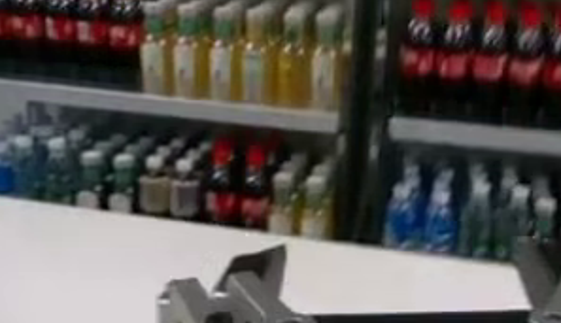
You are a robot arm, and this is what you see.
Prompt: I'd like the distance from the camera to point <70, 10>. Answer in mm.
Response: Roughly 1381 mm.

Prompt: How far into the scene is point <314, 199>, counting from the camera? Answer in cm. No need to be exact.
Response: Somewhere near 135 cm.

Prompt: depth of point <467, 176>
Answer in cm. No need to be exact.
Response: Estimated at 137 cm.

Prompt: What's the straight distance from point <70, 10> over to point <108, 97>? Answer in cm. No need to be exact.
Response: Roughly 20 cm.

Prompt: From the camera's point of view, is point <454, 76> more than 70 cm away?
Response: Yes.

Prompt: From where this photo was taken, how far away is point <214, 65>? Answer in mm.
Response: Maybe 1324 mm.

